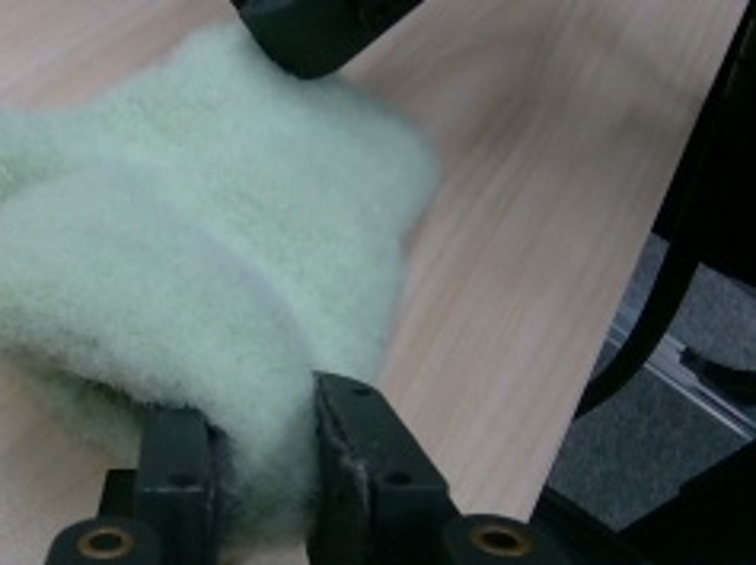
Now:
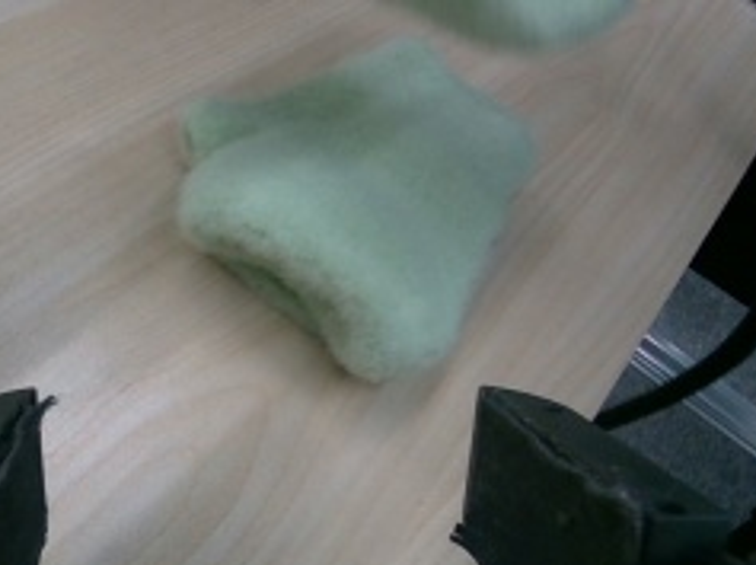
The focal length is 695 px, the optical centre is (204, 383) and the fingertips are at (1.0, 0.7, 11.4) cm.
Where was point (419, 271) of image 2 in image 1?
[294, 364]
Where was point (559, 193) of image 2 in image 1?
[472, 206]
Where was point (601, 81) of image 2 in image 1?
[516, 47]
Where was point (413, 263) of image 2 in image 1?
[288, 357]
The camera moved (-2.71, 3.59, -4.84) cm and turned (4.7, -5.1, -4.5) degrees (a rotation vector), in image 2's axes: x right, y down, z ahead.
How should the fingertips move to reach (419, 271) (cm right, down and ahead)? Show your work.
Same point in image 1: (294, 364)
Lens distortion: small
With the camera's turn undone = (294, 364) rotated by (-4.7, 5.1, 4.5) degrees = (357, 431)
Parallax in y = 431 - 271 = 160 px
Pixels from centre = 431 - 383 = 48 px
Depth = (focal length * move down - pixels from centre * move ahead) / parallax = (695 * 3.59 - 48 * (-4.84)) / 160 = (2495.05 - (-232.32)) / 160 = 2727.37 / 160 = 17.0 cm
Right of the camera = (x - centre x) * depth / focal length = (419 - 204) * 17.0 / 695 = 5.3 cm
Down from the camera = (y - centre y) * depth / focal length = (271 - 383) * 17.0 / 695 = -2.7 cm
Offset = (right, down, depth) - fingertips = (5.3, -2.7, 17.0) - (1.0, 0.7, 11.4) = (4.3, -3.4, 5.6) cm
Is that point where the fingertips would close? no
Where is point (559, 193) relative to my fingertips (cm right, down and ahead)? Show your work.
Same point in image 1: (472, 206)
Lens distortion: small
With the camera's turn undone = (472, 206) rotated by (-4.7, 5.1, 4.5) degrees = (552, 284)
Parallax in y = 284 - 193 = 91 px
Pixels from centre = 284 - 383 = -99 px
Depth = (focal length * move down - pixels from centre * move ahead) / parallax = (695 * 3.59 - (-99) * (-4.84)) / 91 = (2495.05 - 479.16) / 91 = 2015.89 / 91 = 22.2 cm
Right of the camera = (x - centre x) * depth / focal length = (559 - 204) * 22.2 / 695 = 11.3 cm
Down from the camera = (y - centre y) * depth / focal length = (193 - 383) * 22.2 / 695 = -6.1 cm
Offset = (right, down, depth) - fingertips = (11.3, -6.1, 22.2) - (1.0, 0.7, 11.4) = (10.3, -6.8, 10.8) cm
Is that point where the fingertips would close? no
